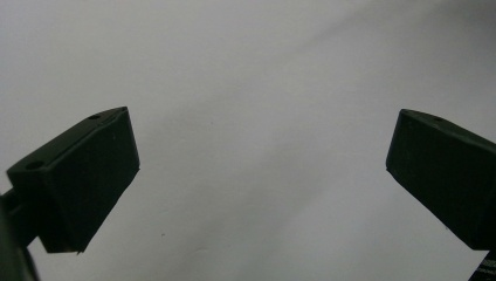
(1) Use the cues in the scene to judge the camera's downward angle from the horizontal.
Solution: 60°
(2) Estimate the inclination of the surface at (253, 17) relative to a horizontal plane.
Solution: 0°
